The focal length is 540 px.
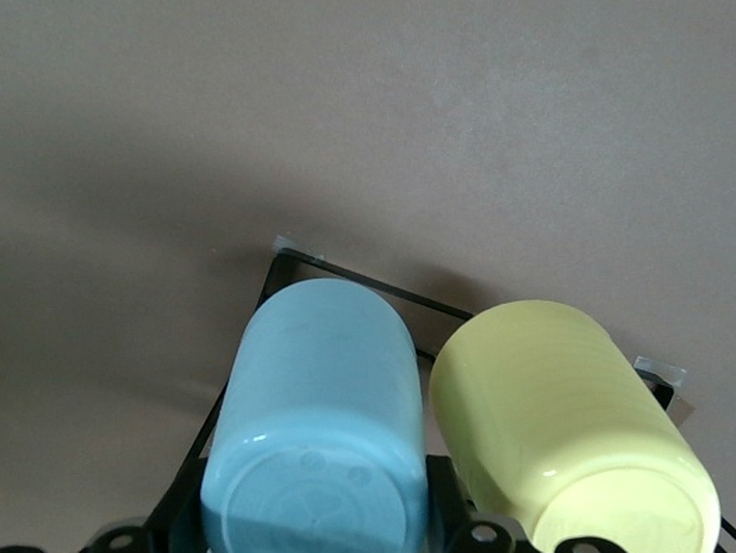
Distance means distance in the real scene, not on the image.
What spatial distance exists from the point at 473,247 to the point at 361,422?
0.176 metres

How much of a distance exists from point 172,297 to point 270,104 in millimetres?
113

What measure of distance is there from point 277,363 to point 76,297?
18.7 centimetres

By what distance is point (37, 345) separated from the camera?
11.39 inches

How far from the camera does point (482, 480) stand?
15.8 centimetres

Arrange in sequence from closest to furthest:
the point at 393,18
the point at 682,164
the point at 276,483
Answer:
the point at 276,483, the point at 393,18, the point at 682,164

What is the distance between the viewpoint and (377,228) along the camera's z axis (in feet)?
0.929

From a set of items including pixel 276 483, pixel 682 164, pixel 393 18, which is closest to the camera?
pixel 276 483

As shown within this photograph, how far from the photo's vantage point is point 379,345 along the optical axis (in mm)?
166

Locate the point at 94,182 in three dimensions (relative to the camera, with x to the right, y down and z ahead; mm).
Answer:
(-139, -48, 271)

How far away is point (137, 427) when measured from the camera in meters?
0.303

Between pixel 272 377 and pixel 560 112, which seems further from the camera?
pixel 560 112

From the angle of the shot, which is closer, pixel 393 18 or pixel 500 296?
pixel 393 18

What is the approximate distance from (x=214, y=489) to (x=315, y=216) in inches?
6.82

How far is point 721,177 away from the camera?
285 mm

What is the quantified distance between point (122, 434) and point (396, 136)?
224 mm

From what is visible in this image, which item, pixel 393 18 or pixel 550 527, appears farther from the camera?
pixel 393 18

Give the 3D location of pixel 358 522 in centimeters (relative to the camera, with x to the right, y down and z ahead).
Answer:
(-0.2, 5.9, 12.9)

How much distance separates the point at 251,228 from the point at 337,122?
0.070 metres

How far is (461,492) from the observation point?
13.4cm

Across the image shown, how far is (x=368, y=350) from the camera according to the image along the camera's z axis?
16.0 cm

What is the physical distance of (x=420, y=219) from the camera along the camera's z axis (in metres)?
0.283

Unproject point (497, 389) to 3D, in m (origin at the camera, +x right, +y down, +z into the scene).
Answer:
(0.041, 0.036, 0.172)
